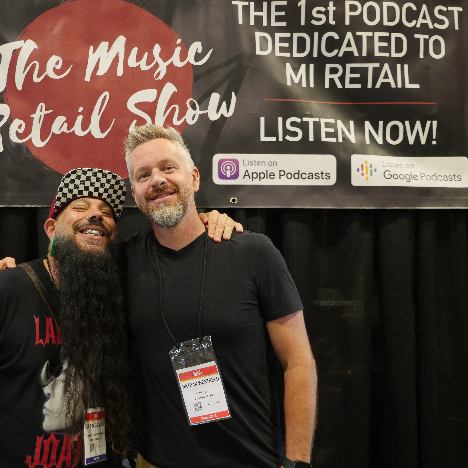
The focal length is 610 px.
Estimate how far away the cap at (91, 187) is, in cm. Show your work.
Opposite edges: (56, 193), (125, 194)
Actual size ≈ 18.2 cm
Apparent size = √((125 − 56)² + (194 − 193)²) = 69 px
Depth = focal length × actual size / apparent size = 610 × 18.2 / 69 = 160.9 cm
